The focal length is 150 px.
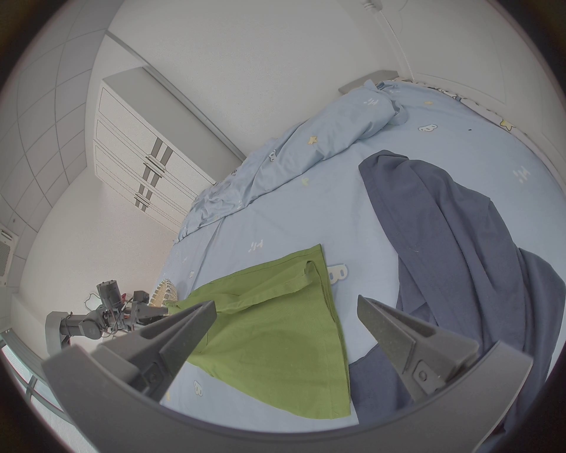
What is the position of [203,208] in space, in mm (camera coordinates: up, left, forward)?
(107, 467, 838)

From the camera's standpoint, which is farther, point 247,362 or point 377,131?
point 377,131

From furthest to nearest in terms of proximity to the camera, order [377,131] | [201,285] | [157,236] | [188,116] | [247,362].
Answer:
[157,236], [188,116], [201,285], [377,131], [247,362]

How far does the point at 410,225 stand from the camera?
6.98 inches

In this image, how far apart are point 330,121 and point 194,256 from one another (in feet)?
2.613

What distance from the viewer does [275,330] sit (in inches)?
8.47

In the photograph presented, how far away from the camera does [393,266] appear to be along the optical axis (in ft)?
0.593

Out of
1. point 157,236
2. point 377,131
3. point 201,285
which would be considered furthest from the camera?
point 157,236

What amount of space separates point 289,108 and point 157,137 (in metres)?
1.138

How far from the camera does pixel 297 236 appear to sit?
0.331m

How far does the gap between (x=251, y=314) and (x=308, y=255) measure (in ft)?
0.491

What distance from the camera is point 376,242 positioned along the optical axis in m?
0.215

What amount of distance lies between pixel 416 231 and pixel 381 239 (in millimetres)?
55

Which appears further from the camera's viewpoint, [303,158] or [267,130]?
[267,130]

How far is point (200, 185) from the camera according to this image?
1324 mm

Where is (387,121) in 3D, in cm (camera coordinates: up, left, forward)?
(28.7, -28.6, 31.1)

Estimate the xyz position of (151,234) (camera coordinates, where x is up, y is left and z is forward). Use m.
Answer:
(-0.127, 2.121, 2.012)

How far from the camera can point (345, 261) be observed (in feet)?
0.764

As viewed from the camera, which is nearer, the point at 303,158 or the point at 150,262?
the point at 303,158

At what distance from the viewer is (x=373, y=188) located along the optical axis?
10.04 inches

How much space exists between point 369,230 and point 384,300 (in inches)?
4.52

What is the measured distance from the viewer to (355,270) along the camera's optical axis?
0.214m

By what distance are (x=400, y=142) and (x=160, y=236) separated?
116.51 inches
